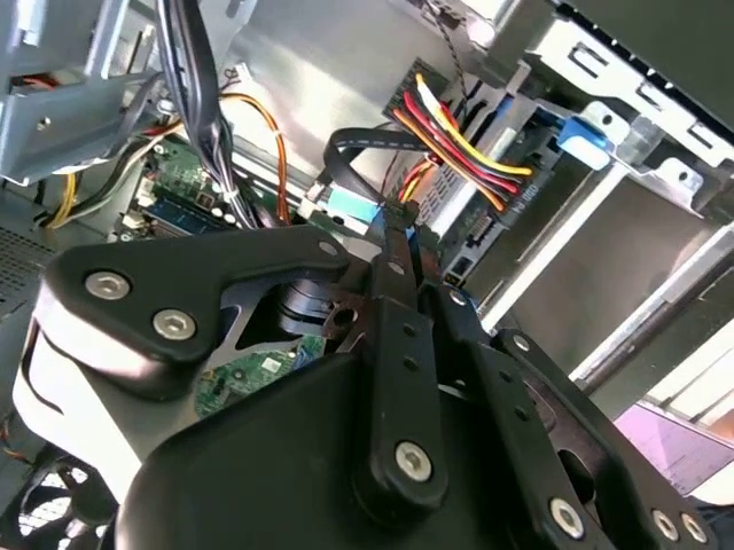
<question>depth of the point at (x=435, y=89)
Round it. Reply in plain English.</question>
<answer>The point at (x=435, y=89) appears at a camera distance of 0.17 m.</answer>
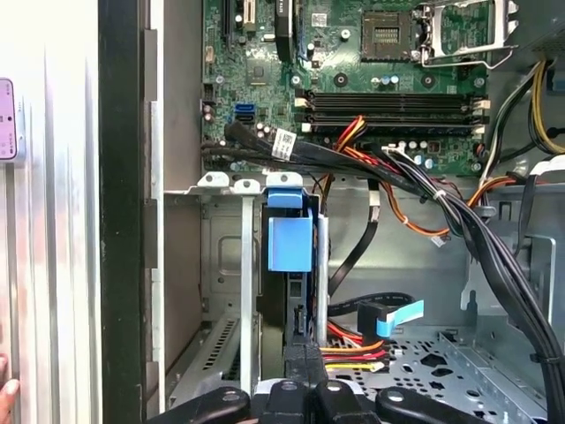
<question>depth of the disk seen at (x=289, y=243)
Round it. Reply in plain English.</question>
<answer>The disk seen at (x=289, y=243) appears at a camera distance of 0.17 m.</answer>
